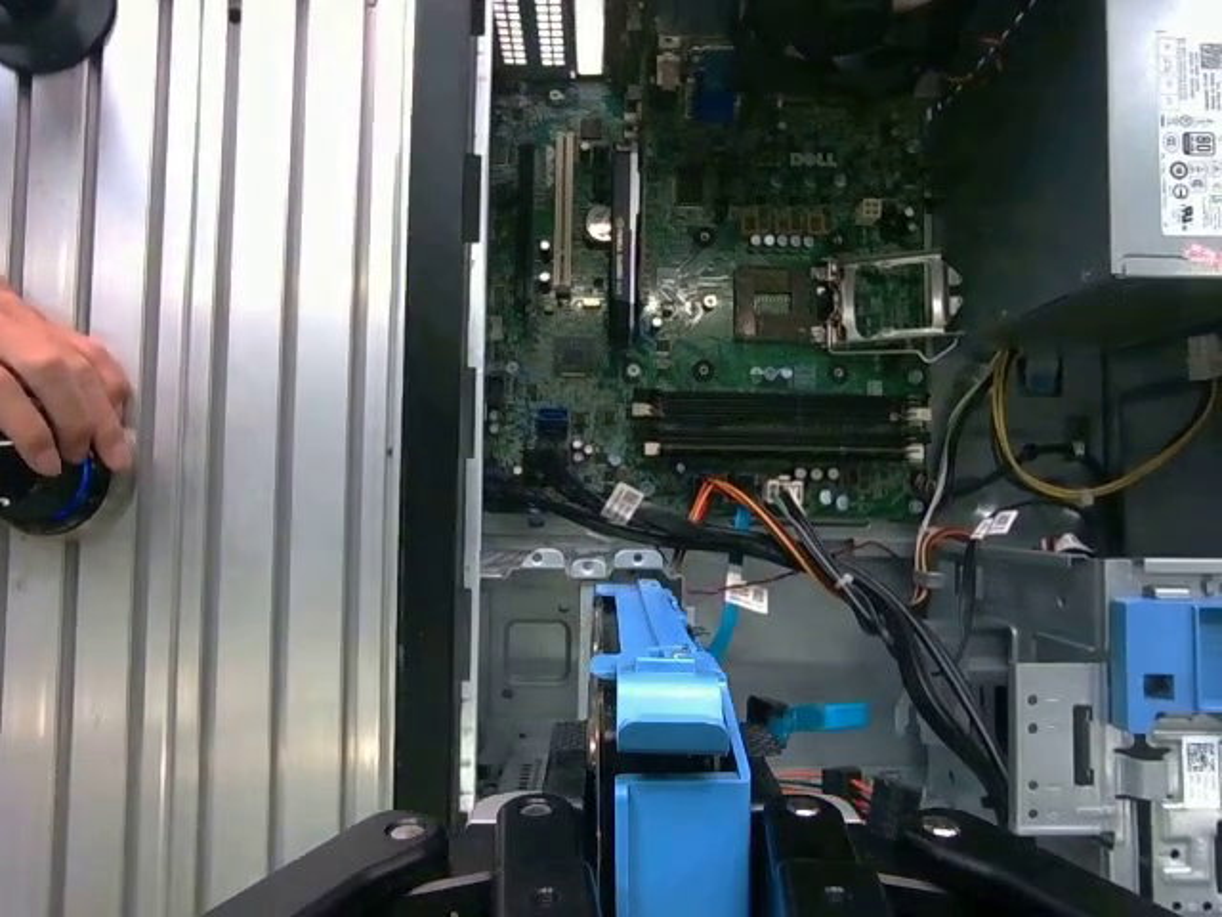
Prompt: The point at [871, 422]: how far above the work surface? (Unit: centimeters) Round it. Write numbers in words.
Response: Two centimetres.

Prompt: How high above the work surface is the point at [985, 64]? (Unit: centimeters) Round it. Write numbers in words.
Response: Seven centimetres.

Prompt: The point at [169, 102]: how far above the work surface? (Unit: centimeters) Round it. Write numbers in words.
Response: Zero centimetres.

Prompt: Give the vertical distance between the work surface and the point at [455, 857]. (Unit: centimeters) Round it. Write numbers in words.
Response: Thirty-two centimetres.

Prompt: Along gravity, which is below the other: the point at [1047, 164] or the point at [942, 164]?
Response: The point at [942, 164].

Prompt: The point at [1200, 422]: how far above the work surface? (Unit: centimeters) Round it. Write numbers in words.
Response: Eight centimetres.

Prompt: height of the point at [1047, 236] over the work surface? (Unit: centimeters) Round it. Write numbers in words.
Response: Eleven centimetres.

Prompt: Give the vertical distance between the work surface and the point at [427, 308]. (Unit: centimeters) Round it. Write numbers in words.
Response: Seventeen centimetres.

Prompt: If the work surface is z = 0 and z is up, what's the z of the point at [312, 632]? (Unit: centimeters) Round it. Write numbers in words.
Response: Zero centimetres.

